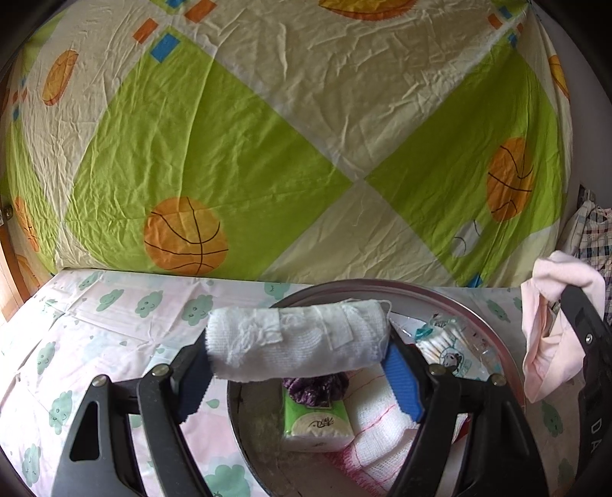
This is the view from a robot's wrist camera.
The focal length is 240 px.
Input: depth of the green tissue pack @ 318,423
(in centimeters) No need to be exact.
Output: 13 cm
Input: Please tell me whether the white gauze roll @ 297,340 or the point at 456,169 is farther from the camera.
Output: the point at 456,169
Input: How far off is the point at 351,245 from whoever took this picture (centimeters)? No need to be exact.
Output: 35 cm
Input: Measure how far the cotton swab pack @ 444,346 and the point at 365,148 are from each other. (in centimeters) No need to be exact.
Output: 23 cm
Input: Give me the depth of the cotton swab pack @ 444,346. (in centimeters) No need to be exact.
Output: 15 cm
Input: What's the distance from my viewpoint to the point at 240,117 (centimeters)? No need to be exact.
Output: 23 cm
